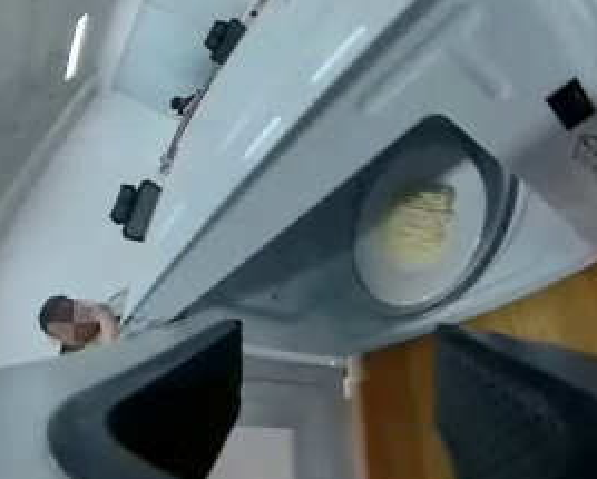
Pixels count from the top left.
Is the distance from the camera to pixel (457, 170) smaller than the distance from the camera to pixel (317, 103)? no
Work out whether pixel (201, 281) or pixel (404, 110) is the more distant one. pixel (201, 281)
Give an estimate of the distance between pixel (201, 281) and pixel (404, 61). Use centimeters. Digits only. 15.1
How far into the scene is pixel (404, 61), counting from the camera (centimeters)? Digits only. 7.1
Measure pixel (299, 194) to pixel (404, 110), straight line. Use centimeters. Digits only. 4.8
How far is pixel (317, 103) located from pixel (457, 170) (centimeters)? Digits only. 21.6
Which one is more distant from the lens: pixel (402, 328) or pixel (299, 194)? pixel (402, 328)
